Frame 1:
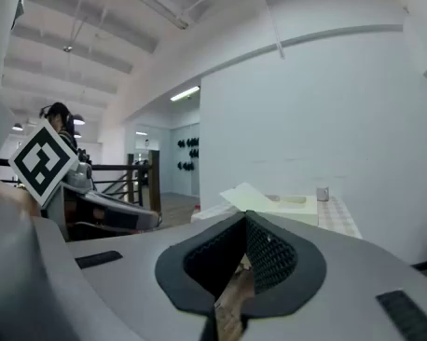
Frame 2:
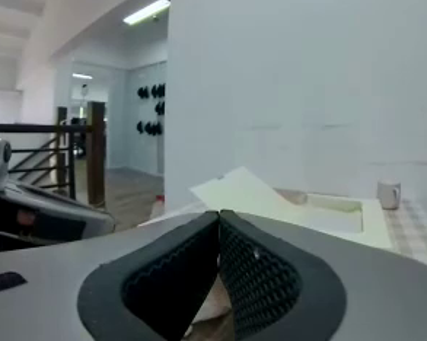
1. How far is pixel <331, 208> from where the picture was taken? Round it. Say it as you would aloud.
Seventy-one centimetres
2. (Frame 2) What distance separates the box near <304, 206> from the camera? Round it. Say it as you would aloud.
Eighty centimetres
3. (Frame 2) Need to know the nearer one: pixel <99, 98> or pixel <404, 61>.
Pixel <404, 61>
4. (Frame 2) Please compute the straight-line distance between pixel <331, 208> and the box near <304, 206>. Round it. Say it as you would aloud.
Eleven centimetres
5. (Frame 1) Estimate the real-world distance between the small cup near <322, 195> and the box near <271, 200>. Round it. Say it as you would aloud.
Thirty-six centimetres
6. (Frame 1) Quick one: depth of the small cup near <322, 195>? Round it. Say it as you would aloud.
Seventy-four centimetres
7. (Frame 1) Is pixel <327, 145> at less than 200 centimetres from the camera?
Yes
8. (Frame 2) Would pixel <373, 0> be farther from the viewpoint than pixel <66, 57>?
No
